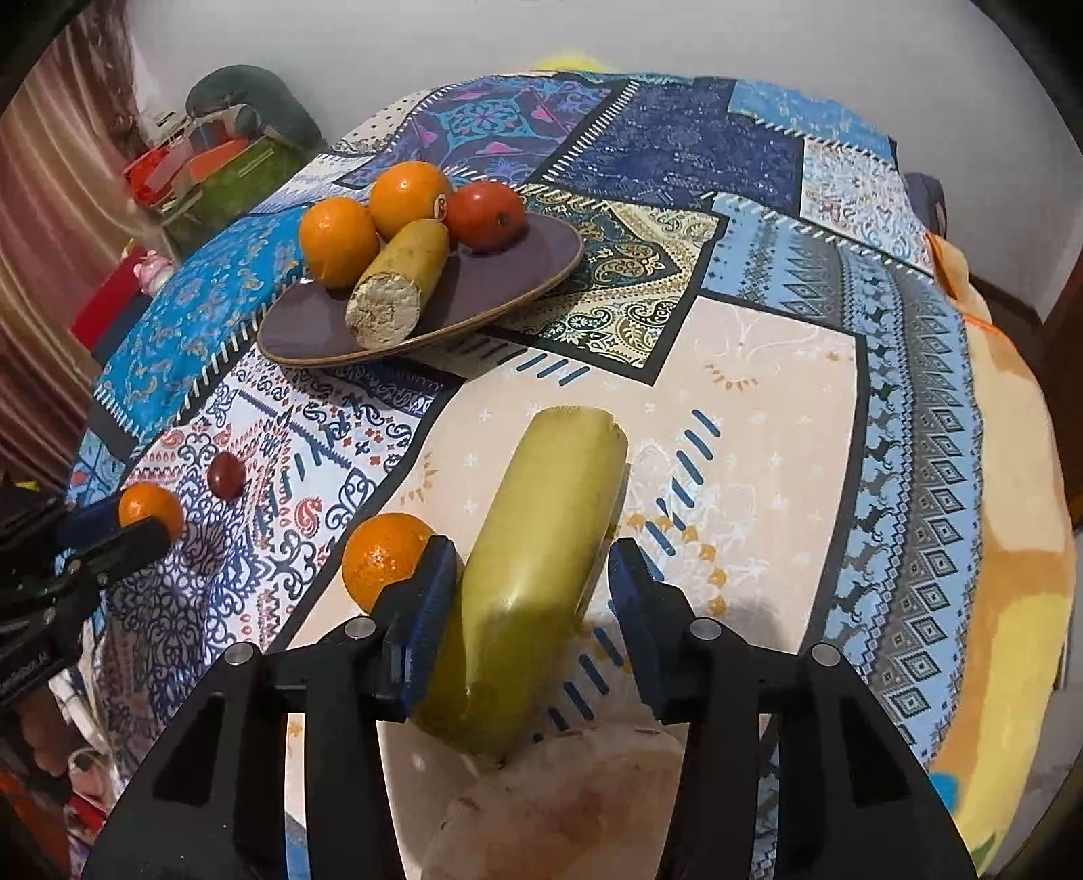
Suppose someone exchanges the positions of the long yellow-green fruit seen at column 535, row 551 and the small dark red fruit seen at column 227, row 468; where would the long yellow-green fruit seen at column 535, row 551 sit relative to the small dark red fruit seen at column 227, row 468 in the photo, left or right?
Left
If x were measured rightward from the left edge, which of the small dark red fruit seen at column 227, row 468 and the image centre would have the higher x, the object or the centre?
The centre
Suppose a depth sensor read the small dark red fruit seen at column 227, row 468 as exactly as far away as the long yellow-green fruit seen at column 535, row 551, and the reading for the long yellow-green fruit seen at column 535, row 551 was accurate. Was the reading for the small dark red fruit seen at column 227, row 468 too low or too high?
Too low
